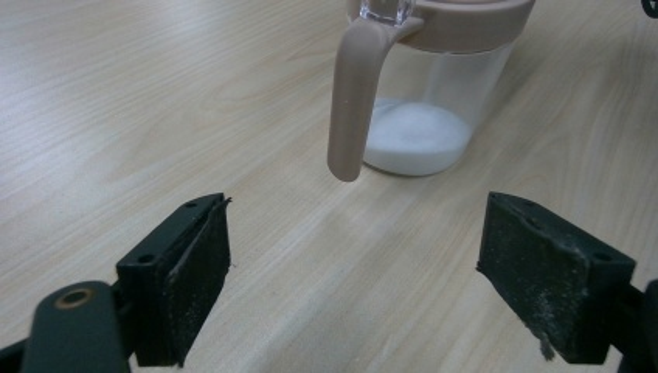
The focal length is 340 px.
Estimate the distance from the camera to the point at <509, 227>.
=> 8.1 centimeters
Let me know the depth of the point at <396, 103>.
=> 15.8 centimeters
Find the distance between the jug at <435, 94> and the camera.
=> 15.2 centimeters
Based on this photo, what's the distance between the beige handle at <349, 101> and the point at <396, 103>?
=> 3.8 centimeters
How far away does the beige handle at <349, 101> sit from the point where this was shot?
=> 13.0 centimeters
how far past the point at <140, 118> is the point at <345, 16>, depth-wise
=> 10.7 centimeters
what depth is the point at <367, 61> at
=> 11.8 centimeters
